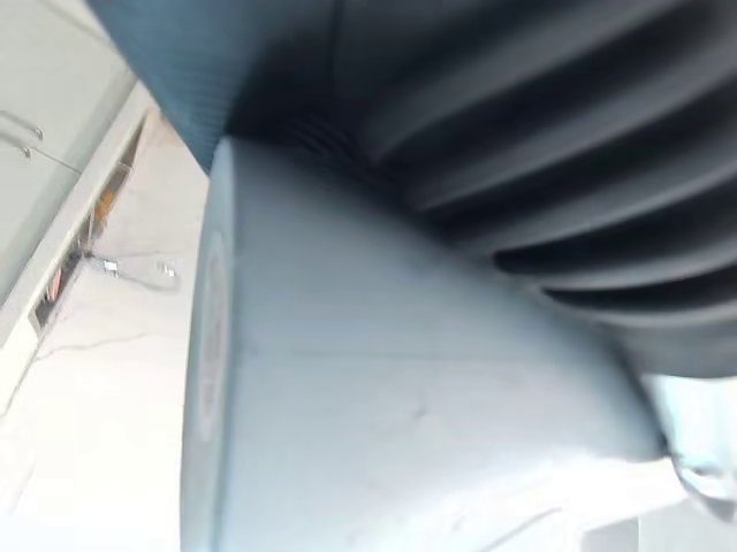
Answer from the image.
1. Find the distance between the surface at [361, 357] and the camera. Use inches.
2.3 inches.
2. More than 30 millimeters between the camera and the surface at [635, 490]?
Yes.
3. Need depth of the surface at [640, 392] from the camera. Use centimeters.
Around 7.7 centimeters.
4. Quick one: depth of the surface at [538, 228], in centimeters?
The surface at [538, 228] sits about 6.1 centimeters away.
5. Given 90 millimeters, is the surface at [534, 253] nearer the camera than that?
Yes.
